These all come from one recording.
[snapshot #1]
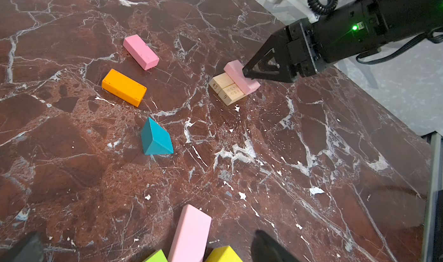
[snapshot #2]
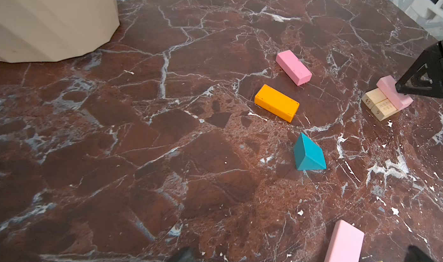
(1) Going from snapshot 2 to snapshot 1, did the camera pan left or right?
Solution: right
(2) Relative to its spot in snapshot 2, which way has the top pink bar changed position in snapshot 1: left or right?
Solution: left
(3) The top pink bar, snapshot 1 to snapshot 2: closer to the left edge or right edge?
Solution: right edge
